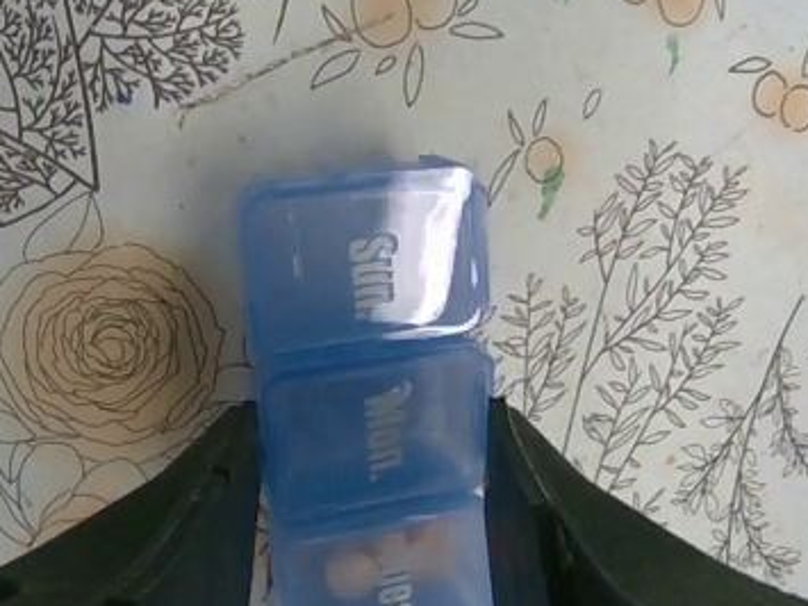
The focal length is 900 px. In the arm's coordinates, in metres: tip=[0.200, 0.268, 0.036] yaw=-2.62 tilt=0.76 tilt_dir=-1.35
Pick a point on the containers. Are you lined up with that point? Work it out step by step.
Containers: at (363, 324)
Where the gripper would land if lowered vertically: (374, 425)
Error right in the picture ≈ -0.003 m
Error up in the picture ≈ 0.018 m
Picture right, in the arm's axes = (cos(yaw), sin(yaw)) = (cos(-2.62), sin(-2.62)) = (-0.867, -0.498)
Picture up, in the arm's axes = (-sin(yaw), cos(yaw)) = (0.498, -0.867)
Move = error right * picture right + error up * picture up = -0.003 * (-0.867, -0.498) + 0.018 * (0.498, -0.867) = (0.012, -0.014) m
Goal = tip + move = (0.200, 0.268) + (0.012, -0.014) = (0.212, 0.254) m
Length of the move = sqrt(0.012^2 + (-0.014)^2) = 0.018 m
Lined up (within 0.02 m)? 0.018 < 0.02, so yes
